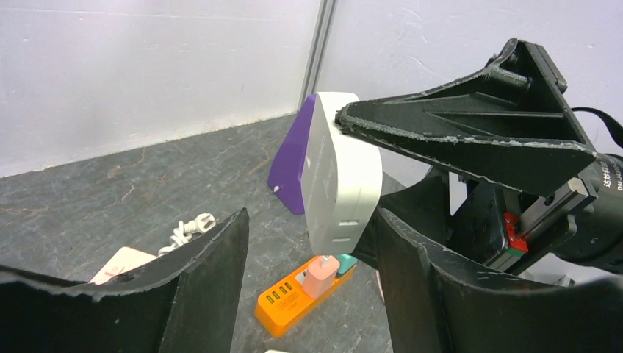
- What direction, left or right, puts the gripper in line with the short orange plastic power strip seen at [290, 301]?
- Left
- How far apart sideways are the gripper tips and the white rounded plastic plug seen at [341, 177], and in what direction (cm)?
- 1.1 centimetres to the right
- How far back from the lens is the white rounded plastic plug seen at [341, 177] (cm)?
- ~10.9 centimetres
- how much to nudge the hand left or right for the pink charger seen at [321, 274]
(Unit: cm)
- 0.8 centimetres to the right
